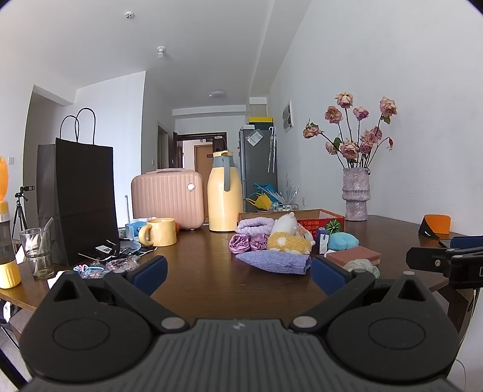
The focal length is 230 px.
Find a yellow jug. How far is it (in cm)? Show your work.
Location: (225, 204)
Opposite edges: (207, 192), (241, 190)
Apparent span = sqrt((241 - 207)^2 + (192 - 190)^2) = 34 px
True span ≈ 13.4 cm
Depth = focal length * true span / apparent span = 230 * 13.4 / 34 = 90.6 cm
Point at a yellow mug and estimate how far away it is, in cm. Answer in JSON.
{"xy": [160, 230], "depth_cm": 66.0}
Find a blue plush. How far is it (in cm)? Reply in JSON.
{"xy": [339, 241], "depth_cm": 52.6}
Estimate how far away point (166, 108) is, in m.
4.148
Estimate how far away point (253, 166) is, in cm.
353.0
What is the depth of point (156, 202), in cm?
86.7
